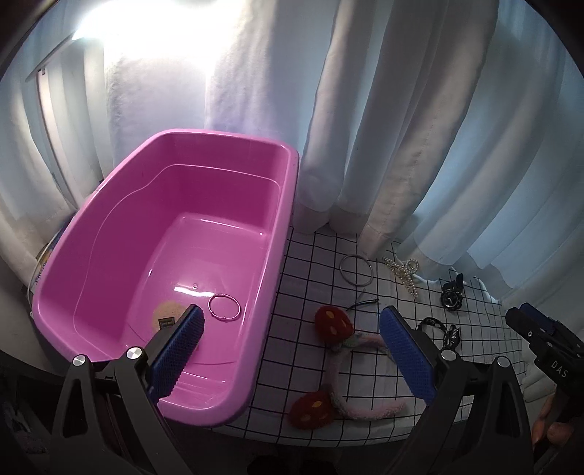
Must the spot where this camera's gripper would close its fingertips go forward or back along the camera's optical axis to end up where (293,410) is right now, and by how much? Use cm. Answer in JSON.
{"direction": "forward", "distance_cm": 10.9}

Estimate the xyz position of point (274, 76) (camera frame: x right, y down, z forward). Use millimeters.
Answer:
(-23, -219, 234)

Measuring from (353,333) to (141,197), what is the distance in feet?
1.30

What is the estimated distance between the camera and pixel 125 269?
270 millimetres

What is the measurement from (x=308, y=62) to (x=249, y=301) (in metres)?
0.36

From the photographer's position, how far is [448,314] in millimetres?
402

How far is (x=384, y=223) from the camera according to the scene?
38.5 cm

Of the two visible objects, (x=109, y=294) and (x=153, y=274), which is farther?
(x=153, y=274)

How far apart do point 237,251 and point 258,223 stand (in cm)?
6.7

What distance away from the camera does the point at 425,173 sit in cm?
28.6

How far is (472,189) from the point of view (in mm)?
271

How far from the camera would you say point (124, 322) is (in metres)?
0.26

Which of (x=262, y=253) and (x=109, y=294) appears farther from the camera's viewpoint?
(x=262, y=253)

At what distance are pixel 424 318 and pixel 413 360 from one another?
382mm

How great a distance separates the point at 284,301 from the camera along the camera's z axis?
1.202ft

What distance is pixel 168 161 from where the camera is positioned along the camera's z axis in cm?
32.7

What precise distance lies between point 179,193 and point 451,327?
619mm

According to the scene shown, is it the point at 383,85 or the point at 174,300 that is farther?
the point at 174,300

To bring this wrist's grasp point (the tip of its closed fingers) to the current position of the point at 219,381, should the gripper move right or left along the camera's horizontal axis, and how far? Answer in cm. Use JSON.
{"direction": "left", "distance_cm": 10.2}

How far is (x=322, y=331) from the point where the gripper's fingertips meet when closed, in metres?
0.22

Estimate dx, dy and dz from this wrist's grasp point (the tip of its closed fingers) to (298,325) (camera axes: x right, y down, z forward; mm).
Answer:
(10, 96, 214)

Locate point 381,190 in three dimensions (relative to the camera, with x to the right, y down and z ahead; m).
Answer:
(0.153, -0.092, 0.355)

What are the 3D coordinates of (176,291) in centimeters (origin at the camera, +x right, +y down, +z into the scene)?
(-19.0, 7.7, 32.9)

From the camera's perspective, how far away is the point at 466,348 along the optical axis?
1.158ft
